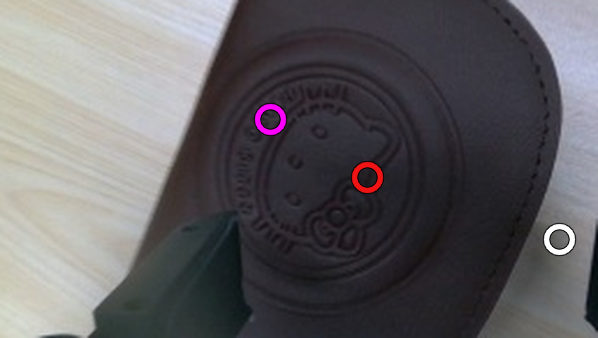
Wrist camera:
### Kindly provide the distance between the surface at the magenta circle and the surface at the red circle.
2.7 cm

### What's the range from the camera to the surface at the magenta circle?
12.0 cm

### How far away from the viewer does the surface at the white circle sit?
12.0 cm

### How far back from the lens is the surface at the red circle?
11.2 cm

